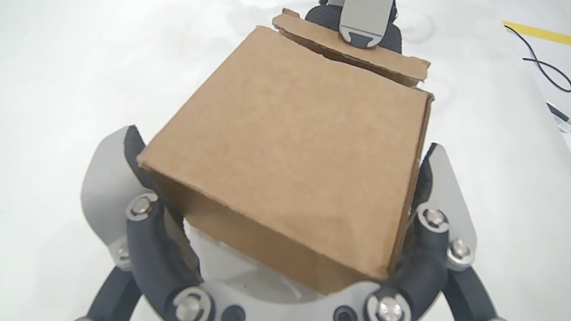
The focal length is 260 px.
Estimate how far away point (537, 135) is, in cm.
21.1
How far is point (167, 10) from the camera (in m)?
0.247
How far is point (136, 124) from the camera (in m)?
0.175
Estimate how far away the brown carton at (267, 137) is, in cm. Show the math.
Real span: about 8.7 cm
Edges: (183, 106), (413, 191)
Apparent span = sqrt((413 - 183)^2 + (191 - 106)^2) = 245 px
Depth = focal length * real span / apparent span = 260 * 8.7 / 245 = 9.2 cm
